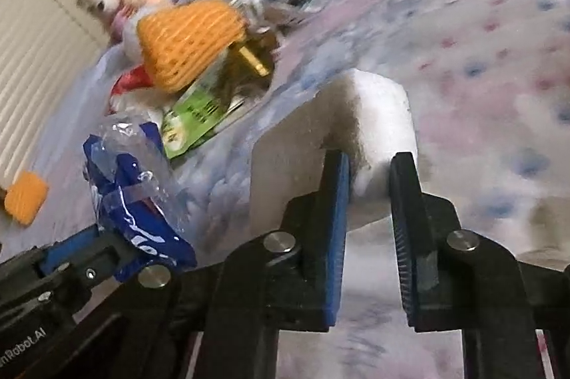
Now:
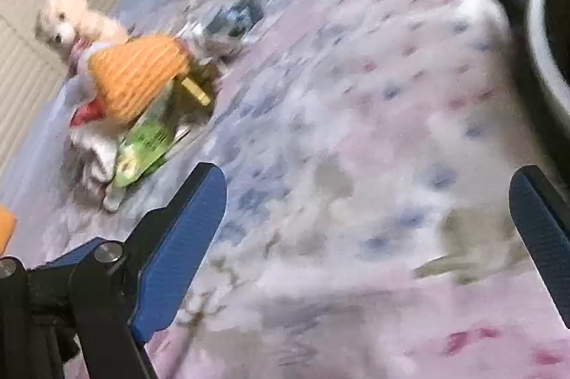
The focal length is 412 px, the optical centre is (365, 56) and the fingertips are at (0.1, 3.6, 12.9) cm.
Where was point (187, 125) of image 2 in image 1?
[241, 97]
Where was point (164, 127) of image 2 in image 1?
[216, 99]
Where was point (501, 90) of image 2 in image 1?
out of view
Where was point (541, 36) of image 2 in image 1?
out of view
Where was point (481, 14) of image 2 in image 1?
out of view
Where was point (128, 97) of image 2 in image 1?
[179, 65]
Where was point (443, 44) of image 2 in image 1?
[529, 22]
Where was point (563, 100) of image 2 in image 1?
out of view
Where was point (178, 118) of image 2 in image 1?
[232, 89]
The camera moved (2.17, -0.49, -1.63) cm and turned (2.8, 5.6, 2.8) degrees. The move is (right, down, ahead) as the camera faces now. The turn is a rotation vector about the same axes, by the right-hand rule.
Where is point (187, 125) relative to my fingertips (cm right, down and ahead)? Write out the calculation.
In image 1: (241, 97)
Lens distortion: too large to triangulate
Depth by eye ≈ 30.1 cm
Right of the camera ≈ -14.1 cm
Down from the camera ≈ 5.4 cm
Offset = (right, down, depth) − fingertips = (-14.1, 5.4, 30.1) − (0.1, 3.6, 12.9) = (-14.2, 1.8, 17.2) cm
If I closed now, would that point be between the fingertips? no
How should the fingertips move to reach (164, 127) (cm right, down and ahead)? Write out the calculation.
In image 1: (216, 99)
Lens distortion: too large to triangulate
Depth by eye ≈ 30.4 cm
Right of the camera ≈ -16.3 cm
Down from the camera ≈ 5.8 cm
Offset = (right, down, depth) − fingertips = (-16.3, 5.8, 30.4) − (0.1, 3.6, 12.9) = (-16.4, 2.2, 17.5) cm
If I closed now, would that point be between the fingertips? no
